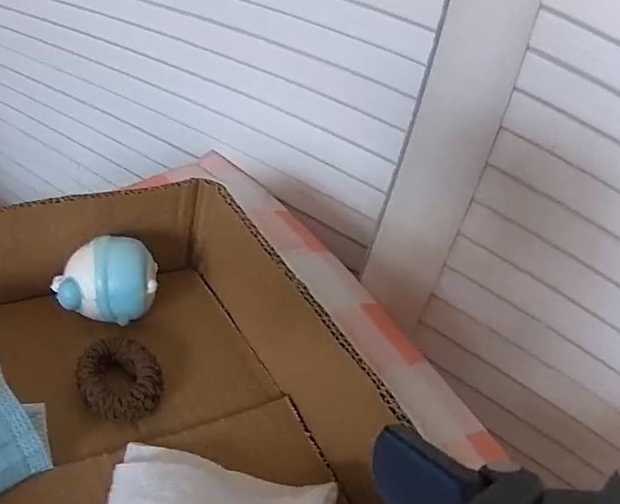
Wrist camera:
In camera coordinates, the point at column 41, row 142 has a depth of 0.655 m.
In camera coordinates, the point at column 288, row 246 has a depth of 0.432 m.
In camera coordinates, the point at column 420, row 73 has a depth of 0.393 m.
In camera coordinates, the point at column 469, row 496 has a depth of 0.100 m.
